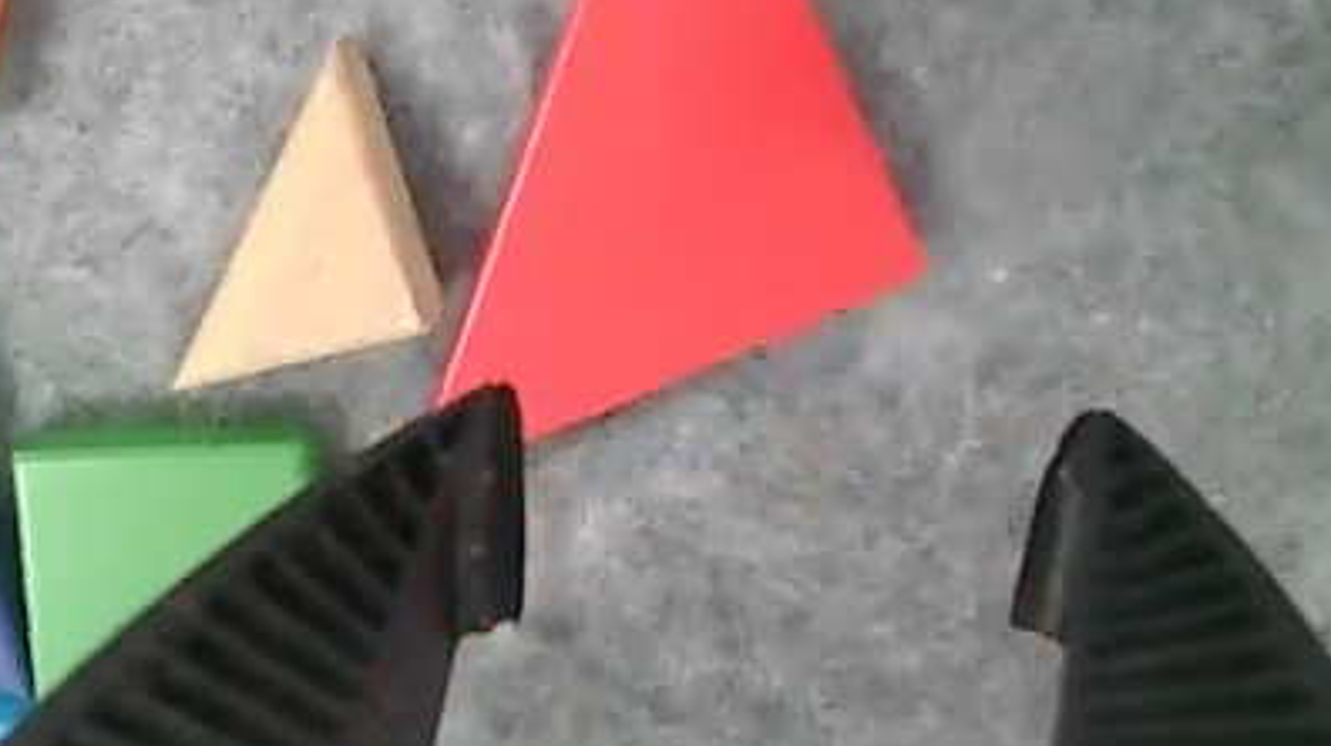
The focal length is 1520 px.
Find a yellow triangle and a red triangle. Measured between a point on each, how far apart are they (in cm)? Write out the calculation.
Yellow triangle: at (331, 270), depth ≈ 17.9 cm
Red triangle: at (697, 203), depth ≈ 17.7 cm
Offset in the image plane ≈ 4.4 cm
Depth offset = 17.9 − 17.7 = 0.2 cm
Distance = √(offset in the image plane² + depth offset²) = √(4.4² + 0.2²) = 4.4 cm
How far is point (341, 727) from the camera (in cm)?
9.0
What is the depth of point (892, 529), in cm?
19.8
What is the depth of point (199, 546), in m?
0.19
